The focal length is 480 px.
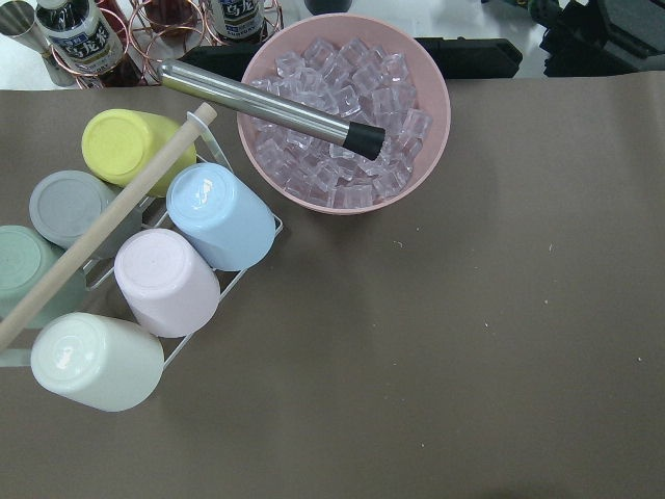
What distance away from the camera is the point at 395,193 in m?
0.477

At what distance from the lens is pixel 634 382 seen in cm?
50.4

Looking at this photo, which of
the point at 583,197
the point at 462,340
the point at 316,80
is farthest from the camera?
the point at 583,197

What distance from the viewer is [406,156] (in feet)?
1.623

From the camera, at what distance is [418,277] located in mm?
517

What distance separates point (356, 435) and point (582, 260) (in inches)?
12.02

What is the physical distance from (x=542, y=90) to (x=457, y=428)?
391 mm

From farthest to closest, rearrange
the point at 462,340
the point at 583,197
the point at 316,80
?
the point at 583,197, the point at 462,340, the point at 316,80

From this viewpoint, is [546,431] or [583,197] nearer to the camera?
[546,431]

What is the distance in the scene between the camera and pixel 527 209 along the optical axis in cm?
53.4

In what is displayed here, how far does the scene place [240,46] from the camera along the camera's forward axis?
51.7 cm

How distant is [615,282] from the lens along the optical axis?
0.522 m

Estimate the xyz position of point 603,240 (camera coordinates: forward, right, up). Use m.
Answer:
(0.530, 0.297, 0.013)

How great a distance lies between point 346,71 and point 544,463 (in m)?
0.443

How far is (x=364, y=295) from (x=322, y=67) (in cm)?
23.8

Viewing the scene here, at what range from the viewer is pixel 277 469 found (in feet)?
1.564

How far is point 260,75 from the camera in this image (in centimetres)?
46.8

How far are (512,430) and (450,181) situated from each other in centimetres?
26.9

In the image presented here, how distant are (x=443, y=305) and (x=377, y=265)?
0.081 metres

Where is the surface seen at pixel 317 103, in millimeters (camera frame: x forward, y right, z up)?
(467, -15, 144)

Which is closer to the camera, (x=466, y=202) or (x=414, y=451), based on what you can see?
(x=414, y=451)

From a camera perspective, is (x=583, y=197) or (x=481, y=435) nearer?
(x=481, y=435)

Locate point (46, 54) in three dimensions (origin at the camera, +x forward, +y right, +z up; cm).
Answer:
(60.4, -36.0, 24.8)
